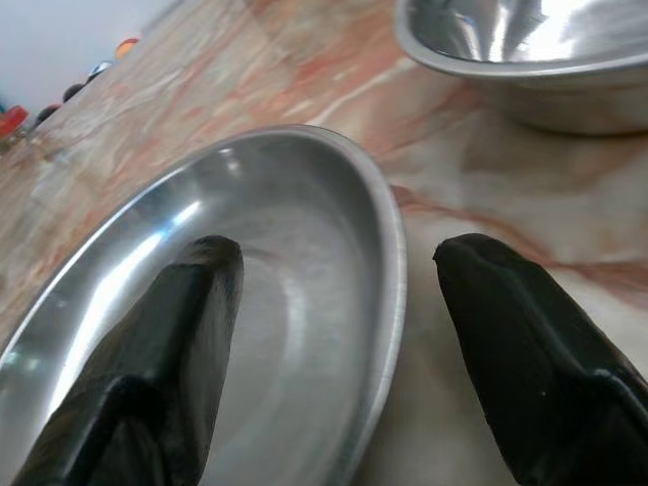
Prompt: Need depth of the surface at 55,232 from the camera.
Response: Approximately 36.7 centimetres.

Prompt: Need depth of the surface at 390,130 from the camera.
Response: Approximately 18.2 centimetres.

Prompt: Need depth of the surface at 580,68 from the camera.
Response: Approximately 8.2 centimetres.

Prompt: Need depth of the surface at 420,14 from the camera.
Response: Approximately 14.2 centimetres.

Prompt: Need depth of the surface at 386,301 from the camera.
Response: Approximately 8.3 centimetres.

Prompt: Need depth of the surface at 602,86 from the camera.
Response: Approximately 9.2 centimetres.

